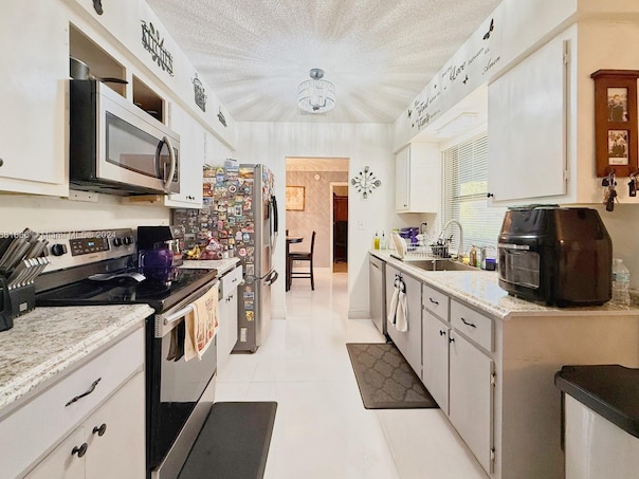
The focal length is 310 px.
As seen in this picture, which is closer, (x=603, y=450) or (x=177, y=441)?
(x=603, y=450)

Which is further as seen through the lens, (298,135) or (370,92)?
(298,135)

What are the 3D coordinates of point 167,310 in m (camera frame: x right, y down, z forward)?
(-0.64, 0.30, 1.30)

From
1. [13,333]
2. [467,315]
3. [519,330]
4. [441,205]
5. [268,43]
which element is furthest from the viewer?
[441,205]

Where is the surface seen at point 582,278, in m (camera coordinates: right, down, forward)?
(1.14, 0.17, 1.33)

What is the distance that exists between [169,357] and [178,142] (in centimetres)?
137

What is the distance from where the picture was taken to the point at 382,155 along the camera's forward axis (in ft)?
13.5

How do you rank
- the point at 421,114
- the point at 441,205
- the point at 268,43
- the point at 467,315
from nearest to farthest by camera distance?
the point at 467,315 → the point at 268,43 → the point at 421,114 → the point at 441,205

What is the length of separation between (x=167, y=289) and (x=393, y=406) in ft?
5.43

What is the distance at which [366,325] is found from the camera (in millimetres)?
3814

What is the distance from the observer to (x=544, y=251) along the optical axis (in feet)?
4.45

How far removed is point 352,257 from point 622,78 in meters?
3.04

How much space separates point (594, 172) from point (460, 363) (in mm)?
1128

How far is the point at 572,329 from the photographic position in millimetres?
1370

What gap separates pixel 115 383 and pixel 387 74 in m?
2.91

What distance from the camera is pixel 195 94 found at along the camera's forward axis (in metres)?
2.62

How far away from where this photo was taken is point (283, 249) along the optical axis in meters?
4.04

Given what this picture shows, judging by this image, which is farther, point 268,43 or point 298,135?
point 298,135

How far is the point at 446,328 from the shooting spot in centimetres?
186

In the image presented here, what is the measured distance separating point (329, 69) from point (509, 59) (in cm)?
143

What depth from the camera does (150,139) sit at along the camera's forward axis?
5.44 ft

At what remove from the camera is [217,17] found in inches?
78.0

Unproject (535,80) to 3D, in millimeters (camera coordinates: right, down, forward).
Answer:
(1117, -820, 1577)
